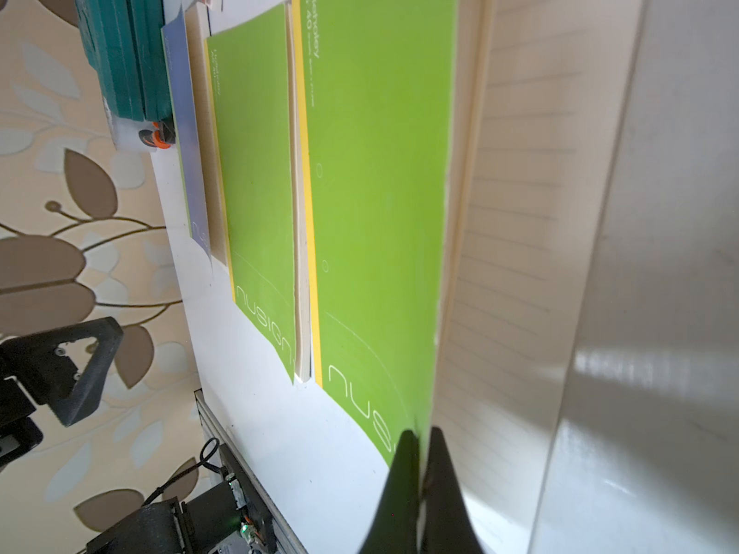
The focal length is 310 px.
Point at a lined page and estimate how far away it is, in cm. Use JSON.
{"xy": [561, 51], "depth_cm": 7.6}
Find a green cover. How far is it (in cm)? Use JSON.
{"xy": [247, 51], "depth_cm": 19.3}
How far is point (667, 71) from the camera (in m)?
0.064
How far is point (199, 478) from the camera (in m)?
0.584
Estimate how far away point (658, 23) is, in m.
0.063
